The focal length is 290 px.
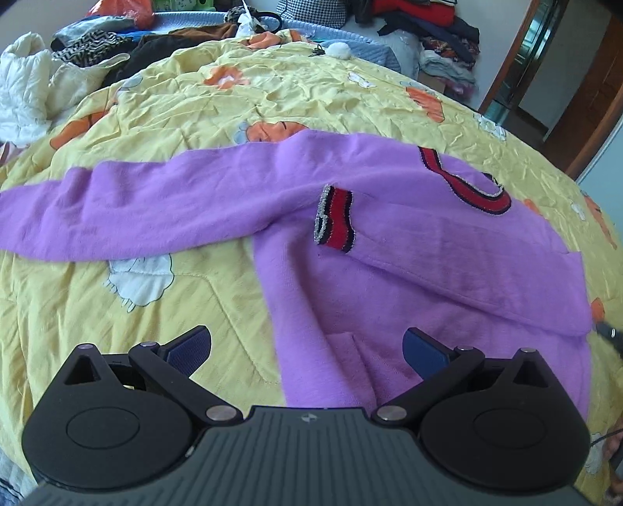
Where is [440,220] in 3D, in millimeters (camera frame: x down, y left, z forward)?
(-48, -153, 309)

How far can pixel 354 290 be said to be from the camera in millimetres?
249

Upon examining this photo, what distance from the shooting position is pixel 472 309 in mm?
257

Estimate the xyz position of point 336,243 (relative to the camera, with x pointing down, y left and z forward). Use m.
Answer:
(-0.016, -0.026, 0.263)

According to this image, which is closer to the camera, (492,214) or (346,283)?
(346,283)

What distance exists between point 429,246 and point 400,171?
3.97 inches

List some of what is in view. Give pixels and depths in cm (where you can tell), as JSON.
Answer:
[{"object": "white jacket", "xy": [23, 90]}, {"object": "yellow quilt", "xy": [194, 295], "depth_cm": 22.4}, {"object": "red cuff", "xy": [335, 224], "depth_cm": 27.0}, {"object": "purple sweater", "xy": [389, 253], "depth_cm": 27.5}]

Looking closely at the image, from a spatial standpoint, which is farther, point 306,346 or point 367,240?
point 367,240

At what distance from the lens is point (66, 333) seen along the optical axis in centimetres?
17.8

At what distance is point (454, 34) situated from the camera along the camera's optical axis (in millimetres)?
1292

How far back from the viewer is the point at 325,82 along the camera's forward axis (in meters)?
0.467

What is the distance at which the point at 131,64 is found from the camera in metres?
0.430

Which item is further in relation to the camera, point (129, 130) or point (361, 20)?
point (361, 20)

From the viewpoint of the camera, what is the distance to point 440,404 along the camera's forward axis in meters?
0.060

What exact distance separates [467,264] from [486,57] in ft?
7.604

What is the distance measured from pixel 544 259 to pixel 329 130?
369 millimetres

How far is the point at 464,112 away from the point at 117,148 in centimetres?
70.4

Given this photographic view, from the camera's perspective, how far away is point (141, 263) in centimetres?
22.8
